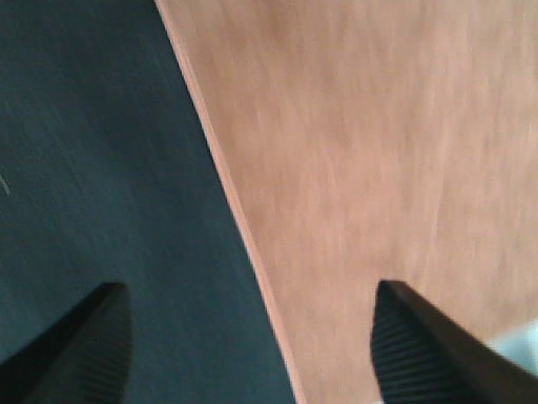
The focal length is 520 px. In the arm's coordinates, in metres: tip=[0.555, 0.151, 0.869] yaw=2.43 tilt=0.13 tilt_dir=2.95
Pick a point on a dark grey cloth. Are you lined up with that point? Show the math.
Dark grey cloth: pixel (67, 179)
Where the gripper would land: (215, 171)
Error right in the image ≈ -0.066 m
Error up in the image ≈ -0.001 m
Image right, in the arm's axes = (cos(yaw), sin(yaw)) = (cos(2.43), sin(2.43)) = (-0.757, 0.653)
Image up, in the arm's axes = (-sin(yaw), cos(yaw)) = (-0.653, -0.757)
Move = error right × image right + error up × image up = -0.066 × (-0.757, 0.653) + (-0.001) × (-0.653, -0.757) = (0.051, -0.042) m
New position = tip + move = (0.555, 0.151) + (0.051, -0.042) = (0.606, 0.109) m
Distance to move = √(0.051² + (-0.042)²) = 0.066 m
Lined up (within 0.02 m)? 0.066 ≥ 0.02, so no
